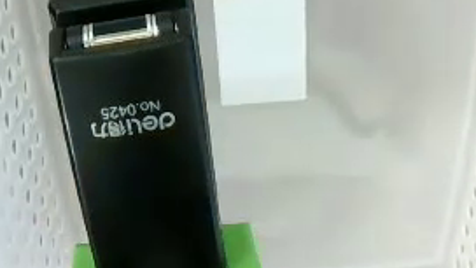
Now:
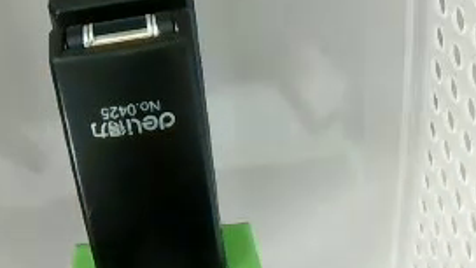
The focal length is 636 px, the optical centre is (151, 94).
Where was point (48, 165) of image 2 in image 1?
hidden
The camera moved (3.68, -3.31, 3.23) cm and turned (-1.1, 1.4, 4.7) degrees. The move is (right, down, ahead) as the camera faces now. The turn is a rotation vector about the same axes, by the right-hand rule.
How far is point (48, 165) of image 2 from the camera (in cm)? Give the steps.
Same point in image 1: hidden, so can't triangulate
Estimated depth ≈ 22.4 cm
